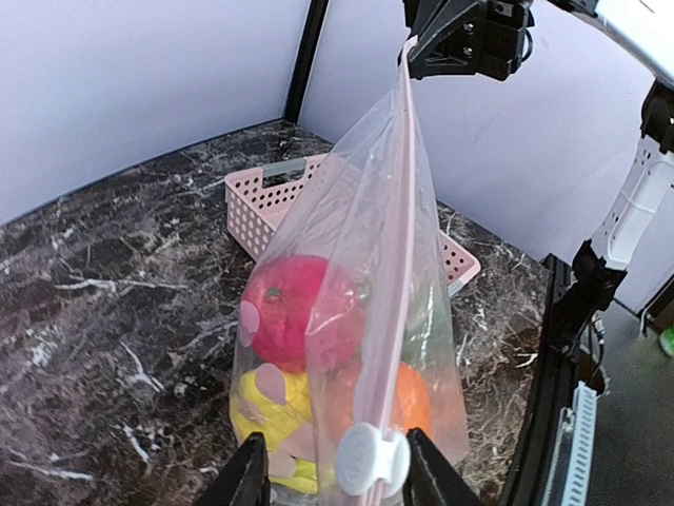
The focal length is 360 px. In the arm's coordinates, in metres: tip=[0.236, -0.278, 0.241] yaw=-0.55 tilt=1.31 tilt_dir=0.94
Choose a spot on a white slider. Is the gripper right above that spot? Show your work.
White slider: at (371, 459)
Spot straight below the gripper: (336, 446)
Offset right in the picture: about 0.001 m
Offset up in the picture: about -0.011 m
Picture right, in the arm's axes = (cos(yaw), sin(yaw)) = (cos(-0.55), sin(-0.55)) = (0.853, -0.523)
Picture up, in the arm's axes = (-sin(yaw), cos(yaw)) = (0.523, 0.853)
Move = offset right * picture right + offset up * picture up = 0.001 * (0.853, -0.523) + (-0.011) * (0.523, 0.853) = (-0.005, -0.010) m
New position = tip + move = (0.236, -0.278) + (-0.005, -0.010) = (0.231, -0.288) m
Length of the move = sqrt((-0.005)^2 + (-0.010)^2) = 0.011 m
Lined up (within 0.02 m)? 0.011 < 0.02, so yes
